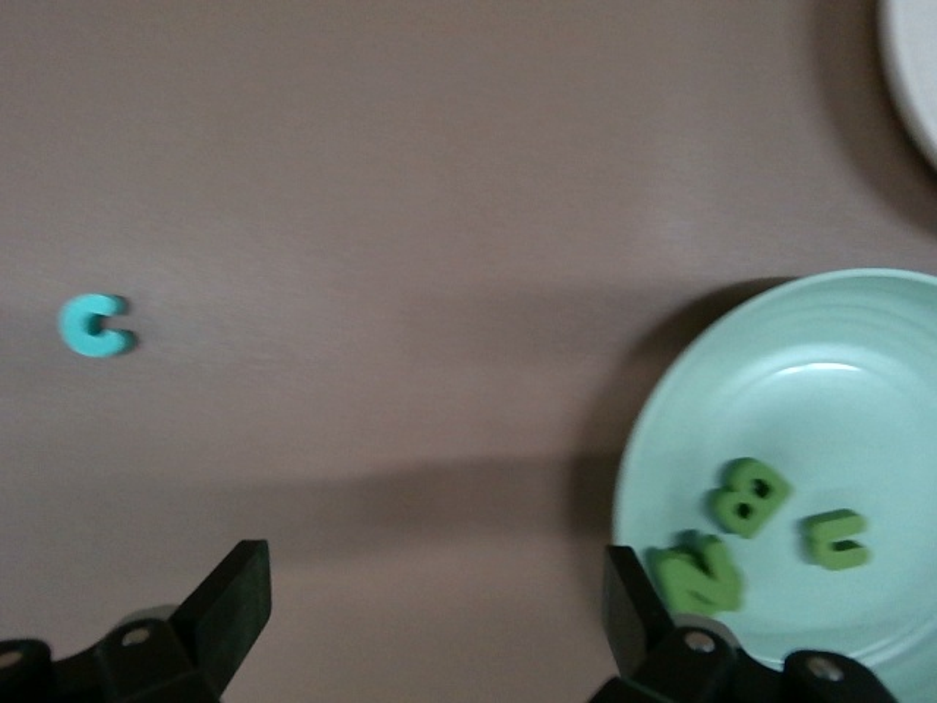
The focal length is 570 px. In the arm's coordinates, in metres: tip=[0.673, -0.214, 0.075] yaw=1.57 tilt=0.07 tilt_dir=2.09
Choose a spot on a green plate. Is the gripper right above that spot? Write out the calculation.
Green plate: pixel (820, 366)
Going straight down, the gripper lands at: (438, 493)
Error right in the image ≈ 0.165 m
Error up in the image ≈ 0.050 m
Image right, in the arm's axes = (cos(yaw), sin(yaw)) = (cos(1.57), sin(1.57)) = (0.001, 1.000)
Image up, in the arm's axes = (-sin(yaw), cos(yaw)) = (-1.000, 0.001)
Move = error right * image right + error up * image up = 0.165 * (0.001, 1.000) + 0.050 * (-1.000, 0.001) = (-0.050, 0.165) m
New position = tip + move = (0.673, -0.214) + (-0.050, 0.165) = (0.623, -0.049) m
Distance to move = sqrt((-0.050)^2 + 0.165^2) = 0.172 m
Lined up (within 0.02 m)? 0.172 >= 0.02, so no
